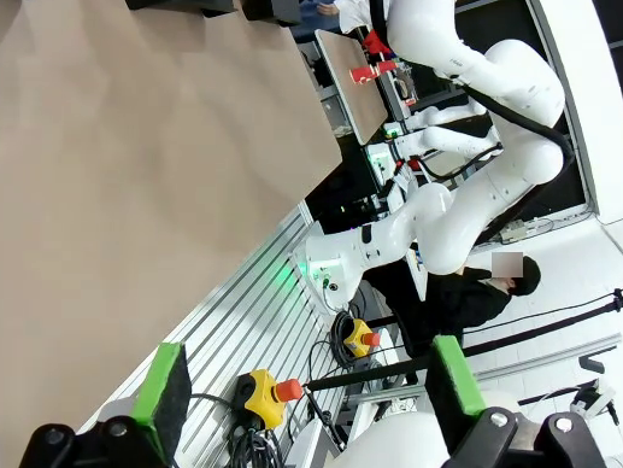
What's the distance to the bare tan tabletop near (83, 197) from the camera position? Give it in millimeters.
Around 378 millimeters.
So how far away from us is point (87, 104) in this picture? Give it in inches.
Around 16.0 inches.
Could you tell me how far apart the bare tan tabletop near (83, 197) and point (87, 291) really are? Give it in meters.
Around 0.091 meters.
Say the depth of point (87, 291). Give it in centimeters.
Around 35.5 centimeters.
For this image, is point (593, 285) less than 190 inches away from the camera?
Yes.
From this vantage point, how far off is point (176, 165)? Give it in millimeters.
Around 529 millimeters.
